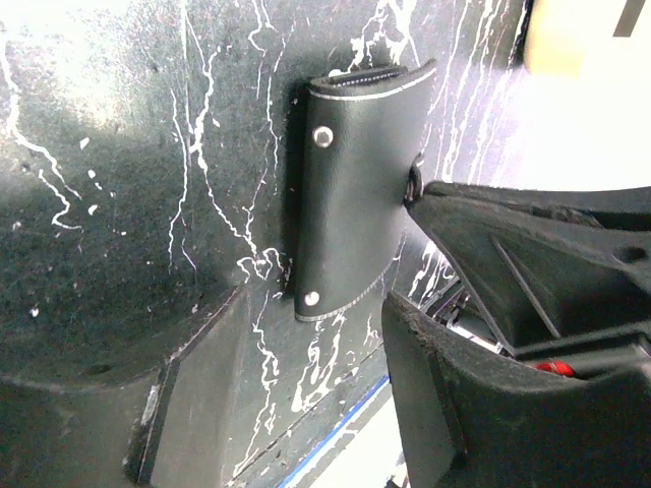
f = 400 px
- the surface at <526, 167> z distance from camera (inches): 18.8
- the surface at <529, 123> distance to camera (inches): 15.7
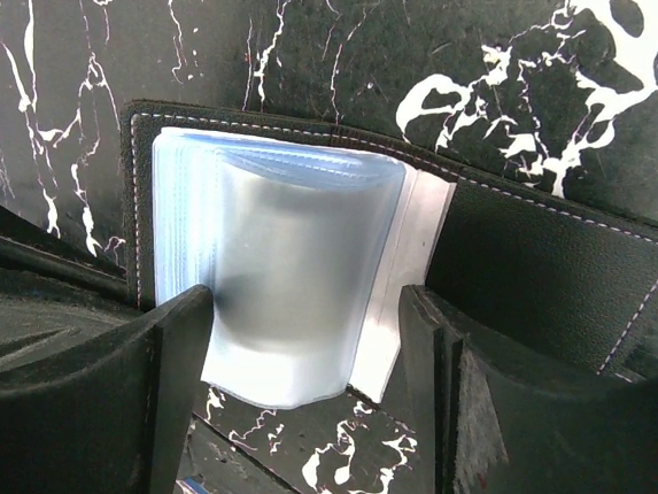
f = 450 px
- the surface at <57, 321> z distance from camera (inches): 5.4
- the surface at <13, 160> distance to camera (inches): 10.0
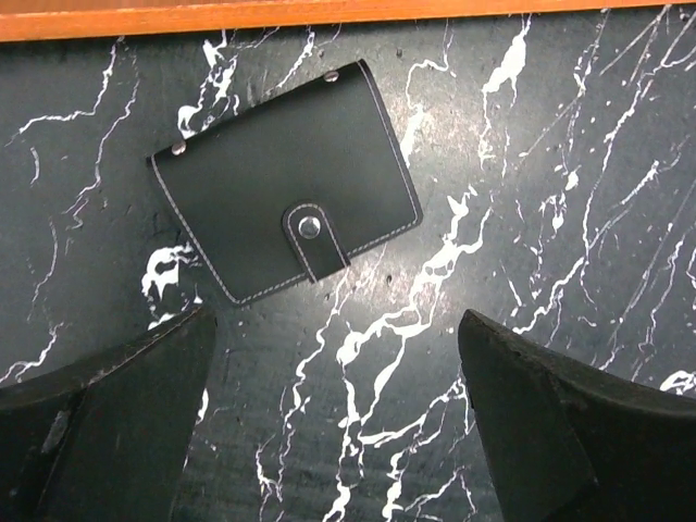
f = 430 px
- the surface at <479, 135> z distance from camera (inches): 8.1
- the surface at <33, 141> distance to camera (inches): 7.3
